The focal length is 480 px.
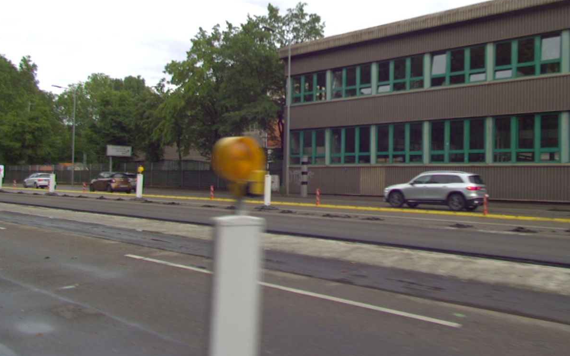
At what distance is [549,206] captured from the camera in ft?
64.5

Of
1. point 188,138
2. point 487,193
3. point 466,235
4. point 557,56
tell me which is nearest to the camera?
point 466,235

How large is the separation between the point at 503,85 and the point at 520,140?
2906 mm

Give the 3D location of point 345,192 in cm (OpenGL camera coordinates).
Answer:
(383, -86, -2997)

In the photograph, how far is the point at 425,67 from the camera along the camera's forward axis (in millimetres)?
34095

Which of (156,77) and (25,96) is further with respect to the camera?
(25,96)

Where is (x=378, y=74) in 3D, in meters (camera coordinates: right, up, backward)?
(5.96, 6.38, -29.82)

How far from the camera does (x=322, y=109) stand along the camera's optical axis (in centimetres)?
3260

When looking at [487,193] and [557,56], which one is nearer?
[487,193]

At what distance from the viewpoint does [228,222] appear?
467 inches

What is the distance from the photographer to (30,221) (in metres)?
11.4

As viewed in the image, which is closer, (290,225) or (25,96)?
(290,225)

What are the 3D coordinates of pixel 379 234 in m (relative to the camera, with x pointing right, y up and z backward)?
(1.91, -1.09, -9.60)

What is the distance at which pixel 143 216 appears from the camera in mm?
13106

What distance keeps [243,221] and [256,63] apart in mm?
29263

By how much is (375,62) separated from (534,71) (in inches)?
371

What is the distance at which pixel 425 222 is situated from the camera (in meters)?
10.8

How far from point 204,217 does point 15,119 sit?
6447 centimetres

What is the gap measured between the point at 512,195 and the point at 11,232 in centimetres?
2246

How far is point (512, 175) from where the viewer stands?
2426cm

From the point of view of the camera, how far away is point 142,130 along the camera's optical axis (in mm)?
46438

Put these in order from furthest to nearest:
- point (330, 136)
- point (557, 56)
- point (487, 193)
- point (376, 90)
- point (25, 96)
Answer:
1. point (25, 96)
2. point (330, 136)
3. point (376, 90)
4. point (557, 56)
5. point (487, 193)

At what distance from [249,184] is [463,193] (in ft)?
67.3
